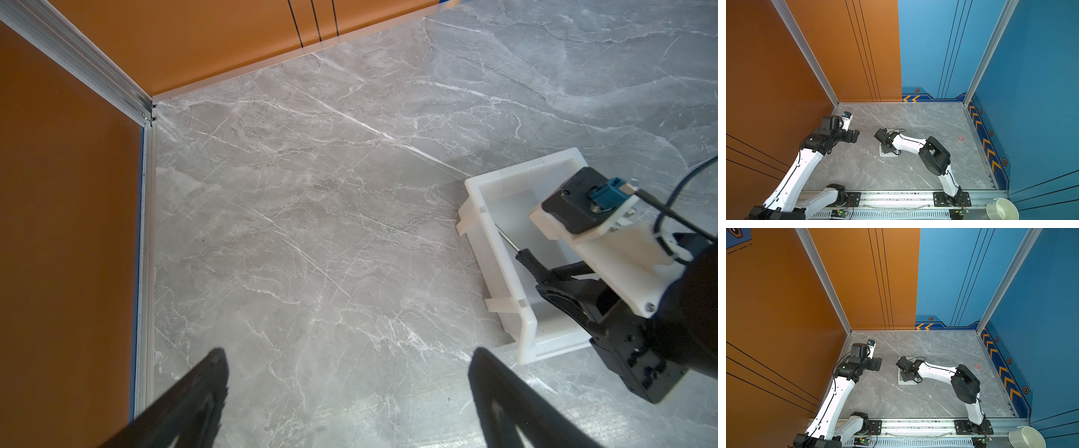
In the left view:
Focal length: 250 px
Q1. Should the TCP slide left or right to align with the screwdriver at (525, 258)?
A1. Compared with the jaws, the screwdriver at (525, 258) is off to the right.

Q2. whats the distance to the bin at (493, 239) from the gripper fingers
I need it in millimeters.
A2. The bin at (493, 239) is located 213 millimeters from the end effector's fingertips.

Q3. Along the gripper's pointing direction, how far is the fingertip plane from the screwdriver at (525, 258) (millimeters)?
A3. The fingertips would come level with the screwdriver at (525, 258) after a forward move of 163 millimeters.

